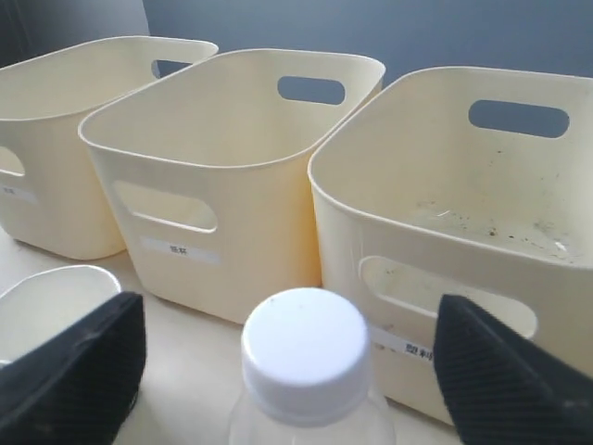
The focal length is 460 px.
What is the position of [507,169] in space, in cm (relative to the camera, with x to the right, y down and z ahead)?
(18.8, -3.0, 40.7)

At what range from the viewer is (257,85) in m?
0.491

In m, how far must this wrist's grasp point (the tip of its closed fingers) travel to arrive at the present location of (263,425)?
0.040

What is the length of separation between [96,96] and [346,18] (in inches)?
16.00

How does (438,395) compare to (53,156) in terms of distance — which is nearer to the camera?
(438,395)

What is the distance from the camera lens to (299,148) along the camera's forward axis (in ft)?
1.673

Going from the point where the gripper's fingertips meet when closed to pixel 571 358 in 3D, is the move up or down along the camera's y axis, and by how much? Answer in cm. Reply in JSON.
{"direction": "down", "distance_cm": 3.7}

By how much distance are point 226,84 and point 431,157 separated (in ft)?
0.721

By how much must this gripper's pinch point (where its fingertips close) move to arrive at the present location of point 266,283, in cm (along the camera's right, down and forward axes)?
(-1.9, 2.3, 19.2)

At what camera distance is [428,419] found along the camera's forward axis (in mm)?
275

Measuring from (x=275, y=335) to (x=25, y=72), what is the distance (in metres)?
0.470

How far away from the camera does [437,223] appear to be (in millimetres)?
431

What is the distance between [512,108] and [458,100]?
29.6 centimetres

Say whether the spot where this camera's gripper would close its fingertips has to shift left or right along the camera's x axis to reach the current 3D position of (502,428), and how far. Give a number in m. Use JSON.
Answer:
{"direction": "right", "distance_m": 0.040}

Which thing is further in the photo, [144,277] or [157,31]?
[157,31]

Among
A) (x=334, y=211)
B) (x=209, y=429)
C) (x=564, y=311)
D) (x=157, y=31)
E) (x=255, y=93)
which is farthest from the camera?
(x=157, y=31)

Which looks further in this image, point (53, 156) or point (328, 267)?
point (53, 156)

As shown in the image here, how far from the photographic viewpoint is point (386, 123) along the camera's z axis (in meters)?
0.374

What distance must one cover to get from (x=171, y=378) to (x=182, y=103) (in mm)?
246

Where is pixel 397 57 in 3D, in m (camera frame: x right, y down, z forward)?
(0.161, -0.229, 0.722)

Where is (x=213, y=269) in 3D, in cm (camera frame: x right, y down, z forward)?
(-5.5, 4.5, 30.9)

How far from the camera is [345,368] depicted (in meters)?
0.128

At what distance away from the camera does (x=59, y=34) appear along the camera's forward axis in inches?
51.77

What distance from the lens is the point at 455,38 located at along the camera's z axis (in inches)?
25.94

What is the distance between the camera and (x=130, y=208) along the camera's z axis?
0.307m

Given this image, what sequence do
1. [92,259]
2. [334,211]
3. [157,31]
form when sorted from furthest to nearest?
[157,31]
[92,259]
[334,211]

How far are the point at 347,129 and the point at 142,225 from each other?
6.07 inches
